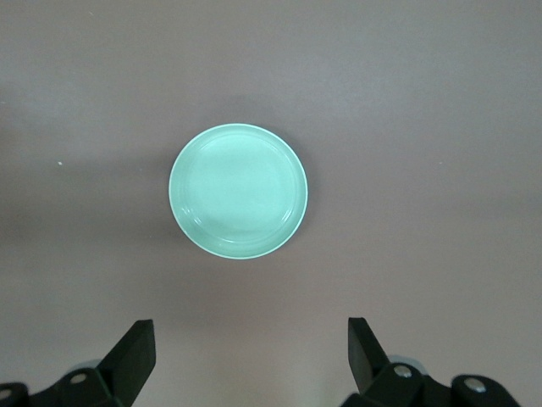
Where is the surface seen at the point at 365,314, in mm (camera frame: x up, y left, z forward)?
(-181, -153, 542)

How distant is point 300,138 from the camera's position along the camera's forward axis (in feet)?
1.543

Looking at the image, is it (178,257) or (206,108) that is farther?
(178,257)

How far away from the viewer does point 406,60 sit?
44.2cm

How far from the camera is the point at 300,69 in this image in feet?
1.465

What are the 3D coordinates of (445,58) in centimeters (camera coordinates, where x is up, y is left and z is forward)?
(19.9, -23.5, 44.1)

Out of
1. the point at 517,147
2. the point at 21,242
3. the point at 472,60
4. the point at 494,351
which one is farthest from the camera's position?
the point at 494,351

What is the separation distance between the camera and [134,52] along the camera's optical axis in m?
0.442

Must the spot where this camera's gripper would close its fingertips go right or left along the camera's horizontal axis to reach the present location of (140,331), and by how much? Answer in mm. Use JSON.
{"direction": "left", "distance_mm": 44}

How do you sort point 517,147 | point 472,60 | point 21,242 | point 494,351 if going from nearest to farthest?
point 472,60
point 517,147
point 21,242
point 494,351

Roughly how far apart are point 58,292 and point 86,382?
0.531 m

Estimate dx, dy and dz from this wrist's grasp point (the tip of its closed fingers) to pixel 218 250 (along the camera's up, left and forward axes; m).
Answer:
(-0.009, 0.071, 0.330)

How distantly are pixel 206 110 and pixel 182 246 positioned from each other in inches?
8.26

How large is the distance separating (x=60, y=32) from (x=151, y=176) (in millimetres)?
222

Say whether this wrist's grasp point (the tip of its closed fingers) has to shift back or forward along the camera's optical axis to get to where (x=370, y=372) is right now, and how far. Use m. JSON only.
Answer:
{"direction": "back", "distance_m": 0.050}

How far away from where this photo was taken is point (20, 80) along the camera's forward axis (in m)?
0.451

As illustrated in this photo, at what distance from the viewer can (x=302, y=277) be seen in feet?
1.724

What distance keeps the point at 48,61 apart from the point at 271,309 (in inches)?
19.19

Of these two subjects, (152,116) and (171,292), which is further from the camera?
(171,292)

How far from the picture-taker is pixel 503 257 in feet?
1.689

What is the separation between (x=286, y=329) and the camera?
550 mm

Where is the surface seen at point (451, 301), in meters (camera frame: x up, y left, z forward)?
(-0.159, -0.294, 0.535)

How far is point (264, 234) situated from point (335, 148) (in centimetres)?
16.5

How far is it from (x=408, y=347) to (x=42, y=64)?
710 millimetres

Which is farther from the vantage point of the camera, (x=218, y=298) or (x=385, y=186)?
(x=218, y=298)

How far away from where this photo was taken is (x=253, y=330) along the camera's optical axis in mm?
551

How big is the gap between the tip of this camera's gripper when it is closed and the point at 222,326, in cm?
41.8
